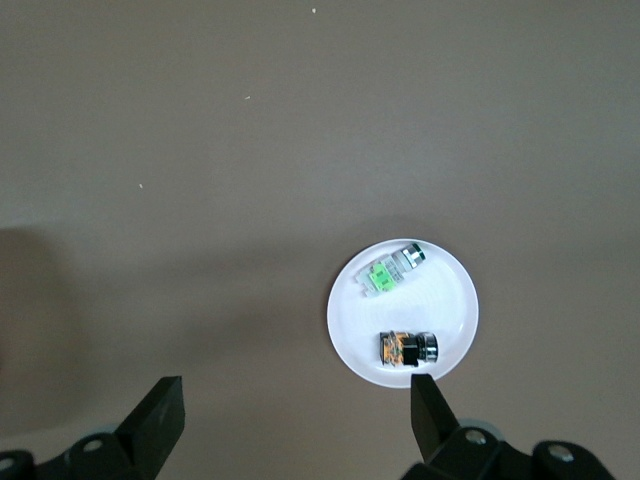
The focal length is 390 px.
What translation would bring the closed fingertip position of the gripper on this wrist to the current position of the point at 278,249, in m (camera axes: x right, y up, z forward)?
(-0.043, 0.050, 0.313)

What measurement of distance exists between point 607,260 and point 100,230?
2.076ft

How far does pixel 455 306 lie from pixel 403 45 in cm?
32.3

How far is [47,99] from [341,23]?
1.183 feet

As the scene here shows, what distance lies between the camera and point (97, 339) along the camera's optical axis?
1.579 feet

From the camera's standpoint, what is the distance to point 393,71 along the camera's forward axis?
18.12 inches

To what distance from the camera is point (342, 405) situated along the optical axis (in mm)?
495

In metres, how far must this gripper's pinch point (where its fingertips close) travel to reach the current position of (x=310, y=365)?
0.340

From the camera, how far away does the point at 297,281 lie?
480mm

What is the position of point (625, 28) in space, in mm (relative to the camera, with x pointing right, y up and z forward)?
(363, 255, 461)

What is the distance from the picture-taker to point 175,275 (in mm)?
476

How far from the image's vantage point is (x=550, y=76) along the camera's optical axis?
0.464 meters

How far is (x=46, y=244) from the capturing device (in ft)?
1.541

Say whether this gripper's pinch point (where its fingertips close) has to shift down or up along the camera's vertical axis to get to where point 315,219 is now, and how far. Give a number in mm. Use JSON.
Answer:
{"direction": "up", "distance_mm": 87}

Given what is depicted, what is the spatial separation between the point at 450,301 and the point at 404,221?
0.379 ft

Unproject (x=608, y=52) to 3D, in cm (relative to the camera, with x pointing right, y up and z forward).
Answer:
(34.5, 22.8, 46.2)

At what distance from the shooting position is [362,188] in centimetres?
47.2

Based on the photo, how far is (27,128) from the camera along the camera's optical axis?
0.458 metres

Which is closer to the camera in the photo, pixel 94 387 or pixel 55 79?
pixel 55 79

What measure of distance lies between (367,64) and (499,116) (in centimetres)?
17.2

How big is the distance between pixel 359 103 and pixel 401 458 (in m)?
0.455

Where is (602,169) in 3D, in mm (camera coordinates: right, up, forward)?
(347, 89, 474)

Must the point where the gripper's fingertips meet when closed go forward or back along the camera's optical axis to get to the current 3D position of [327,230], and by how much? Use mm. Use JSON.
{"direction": "forward", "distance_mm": 312}
